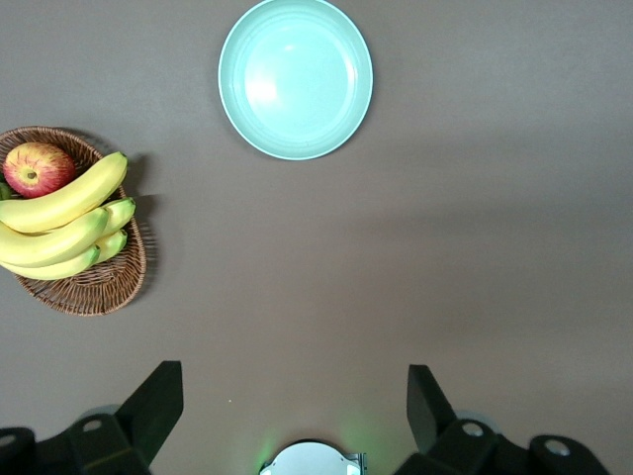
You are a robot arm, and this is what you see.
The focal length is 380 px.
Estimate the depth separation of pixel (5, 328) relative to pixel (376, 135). About 8.3 centimetres.
